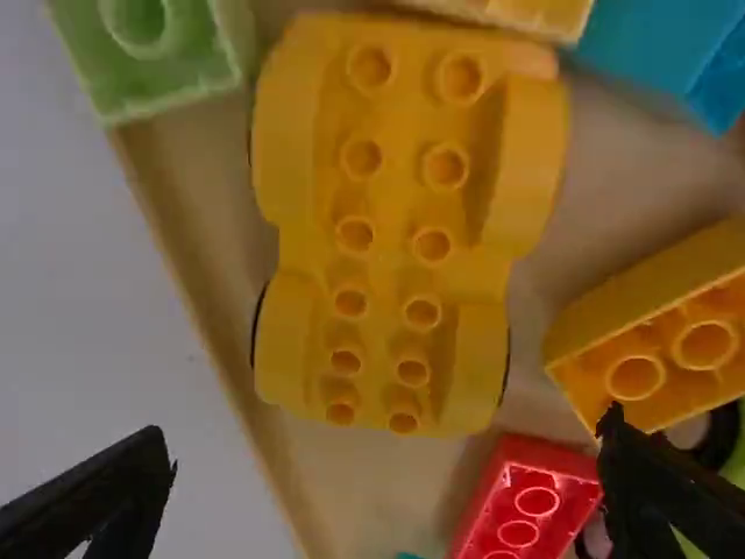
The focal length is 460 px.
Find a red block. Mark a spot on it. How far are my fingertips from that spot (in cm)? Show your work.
Where the fingertips would meet: pixel (384, 449), depth: about 9.5 cm
Red block: pixel (539, 492), depth: about 13.7 cm
Ahead = object depth - fingertip depth = 13.7 - 9.5 = 4.2 cm
Right of the fingertips: about 4.7 cm
Down from the fingertips: about 2.9 cm
Straight-line distance = sqrt(ahead^2 + right^2 + down^2) = sqrt(4.2^2 + 4.7^2 + 2.9^2) = 6.9 cm
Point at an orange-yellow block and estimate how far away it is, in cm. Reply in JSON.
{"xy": [410, 140], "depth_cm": 8.9}
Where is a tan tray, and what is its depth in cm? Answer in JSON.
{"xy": [361, 494], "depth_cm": 16.8}
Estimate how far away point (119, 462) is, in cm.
7.7
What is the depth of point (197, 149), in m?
0.117
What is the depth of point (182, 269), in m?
0.128
